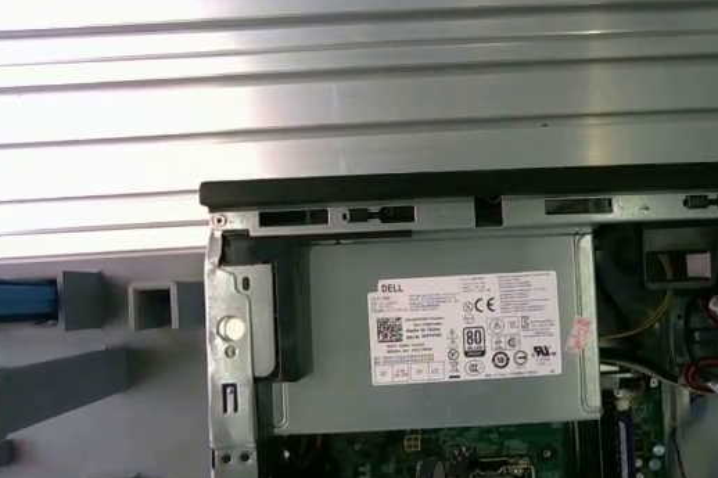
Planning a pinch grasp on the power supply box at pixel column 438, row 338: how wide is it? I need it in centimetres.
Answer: About 7.5 cm across.
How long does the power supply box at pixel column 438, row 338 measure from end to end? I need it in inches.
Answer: Roughly 4.2 in.
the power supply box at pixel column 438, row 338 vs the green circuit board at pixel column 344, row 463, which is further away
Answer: I think the green circuit board.
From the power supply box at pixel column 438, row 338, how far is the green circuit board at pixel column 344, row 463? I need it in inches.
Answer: 7.0 in
